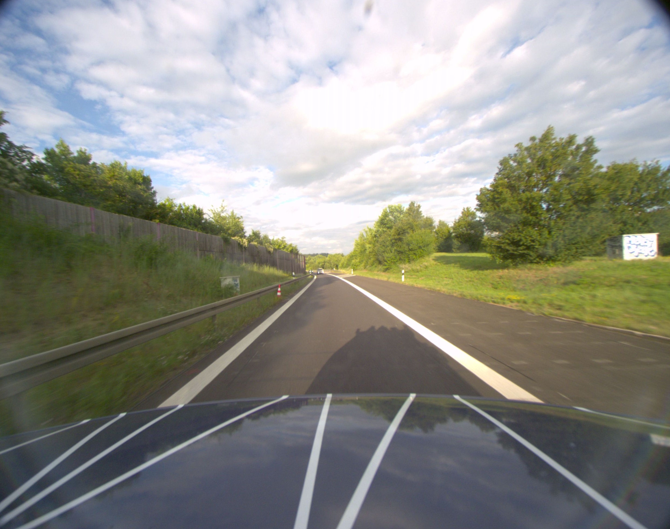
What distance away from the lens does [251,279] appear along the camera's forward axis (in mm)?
20458

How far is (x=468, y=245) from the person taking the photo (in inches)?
1651

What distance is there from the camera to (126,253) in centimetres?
1117

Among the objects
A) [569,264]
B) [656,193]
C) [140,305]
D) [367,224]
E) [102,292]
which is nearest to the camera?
[102,292]

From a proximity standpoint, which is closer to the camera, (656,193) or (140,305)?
(140,305)

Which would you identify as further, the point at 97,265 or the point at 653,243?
the point at 653,243

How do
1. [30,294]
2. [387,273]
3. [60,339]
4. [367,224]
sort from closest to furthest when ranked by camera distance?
1. [60,339]
2. [30,294]
3. [387,273]
4. [367,224]

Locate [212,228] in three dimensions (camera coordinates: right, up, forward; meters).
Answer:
(-14.16, 4.09, 28.38)

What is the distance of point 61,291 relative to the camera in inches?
249

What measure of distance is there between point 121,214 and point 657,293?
983 inches

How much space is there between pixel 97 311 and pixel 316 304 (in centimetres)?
734

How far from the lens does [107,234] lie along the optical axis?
1258 cm

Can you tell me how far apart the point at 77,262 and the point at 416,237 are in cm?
3057

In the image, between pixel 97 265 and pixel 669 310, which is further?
pixel 97 265

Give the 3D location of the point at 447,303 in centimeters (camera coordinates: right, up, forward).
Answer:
(458, -160, 1010)

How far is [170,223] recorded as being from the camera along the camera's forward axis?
20561 millimetres

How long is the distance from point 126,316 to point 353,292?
11680 mm

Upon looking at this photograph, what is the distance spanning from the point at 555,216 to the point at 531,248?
72.4 inches

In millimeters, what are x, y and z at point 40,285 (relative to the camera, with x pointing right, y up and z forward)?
(-7797, -563, 6375)

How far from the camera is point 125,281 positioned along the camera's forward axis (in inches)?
354

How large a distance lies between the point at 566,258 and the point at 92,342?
20274mm

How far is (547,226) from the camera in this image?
42.8 feet

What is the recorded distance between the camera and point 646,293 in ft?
25.8
